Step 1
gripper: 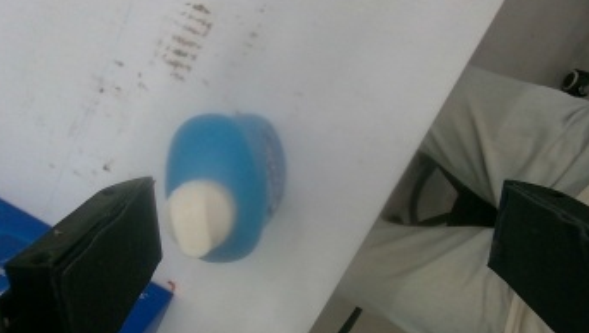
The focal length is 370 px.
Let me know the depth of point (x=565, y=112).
Roughly 44.4 centimeters.
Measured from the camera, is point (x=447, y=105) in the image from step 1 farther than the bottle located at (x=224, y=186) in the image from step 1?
Yes.
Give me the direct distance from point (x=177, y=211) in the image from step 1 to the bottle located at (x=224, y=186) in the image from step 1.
Roughly 2.6 centimeters.
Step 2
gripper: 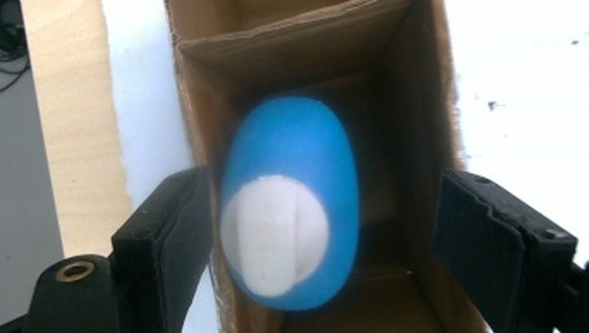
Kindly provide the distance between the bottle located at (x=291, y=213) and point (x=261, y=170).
Roughly 1.8 centimeters.
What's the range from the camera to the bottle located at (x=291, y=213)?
Roughly 12.0 centimeters.
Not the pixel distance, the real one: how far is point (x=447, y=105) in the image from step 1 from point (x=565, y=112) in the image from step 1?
Roughly 13.2 centimeters.
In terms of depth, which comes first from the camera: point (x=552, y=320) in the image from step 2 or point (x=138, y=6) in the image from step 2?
Point (x=552, y=320) in the image from step 2.
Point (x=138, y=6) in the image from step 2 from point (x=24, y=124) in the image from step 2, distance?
Roughly 95.4 centimeters.
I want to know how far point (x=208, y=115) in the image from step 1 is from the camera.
Roughly 35.4 centimeters.
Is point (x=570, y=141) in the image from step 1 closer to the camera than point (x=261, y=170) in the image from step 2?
No.
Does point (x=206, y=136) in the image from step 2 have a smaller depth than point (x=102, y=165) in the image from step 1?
Yes.
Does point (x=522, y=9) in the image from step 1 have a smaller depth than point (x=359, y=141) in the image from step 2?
No.
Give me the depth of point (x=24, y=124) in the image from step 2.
Roughly 104.1 centimeters.
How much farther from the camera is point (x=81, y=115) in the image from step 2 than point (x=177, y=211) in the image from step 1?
17.3 centimeters.
